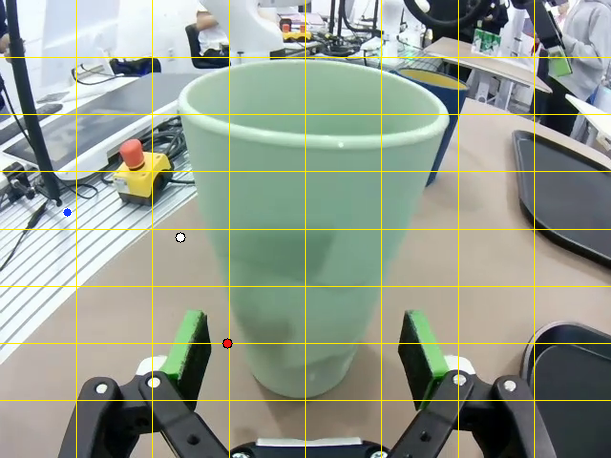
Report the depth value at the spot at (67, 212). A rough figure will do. 53 centimetres.
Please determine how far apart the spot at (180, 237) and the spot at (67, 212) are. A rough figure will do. 41 centimetres.
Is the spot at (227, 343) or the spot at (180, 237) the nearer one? The spot at (227, 343).
